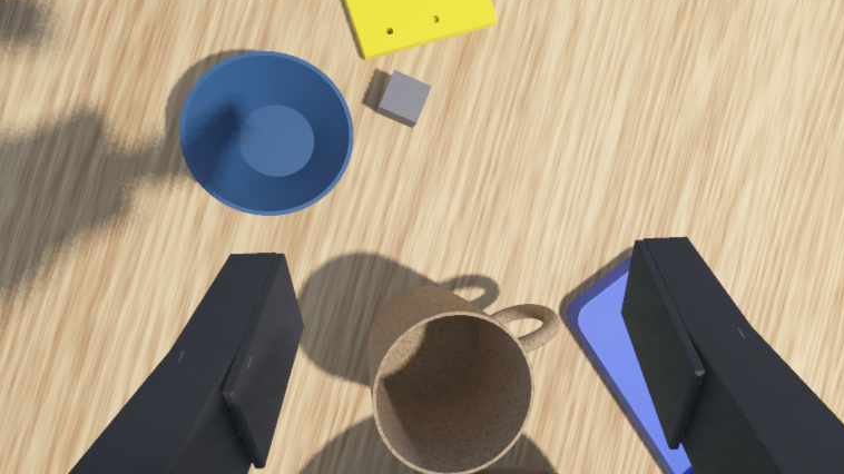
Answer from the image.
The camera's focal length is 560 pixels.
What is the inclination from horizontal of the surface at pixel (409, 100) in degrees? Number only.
0
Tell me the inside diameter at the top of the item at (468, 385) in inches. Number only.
3
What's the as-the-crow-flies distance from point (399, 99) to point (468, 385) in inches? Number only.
8
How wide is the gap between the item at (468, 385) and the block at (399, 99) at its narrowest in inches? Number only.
4
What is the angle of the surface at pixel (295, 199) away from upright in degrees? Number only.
29
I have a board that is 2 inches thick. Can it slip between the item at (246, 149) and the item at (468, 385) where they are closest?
yes
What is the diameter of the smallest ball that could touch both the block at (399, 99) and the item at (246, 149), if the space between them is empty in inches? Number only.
1
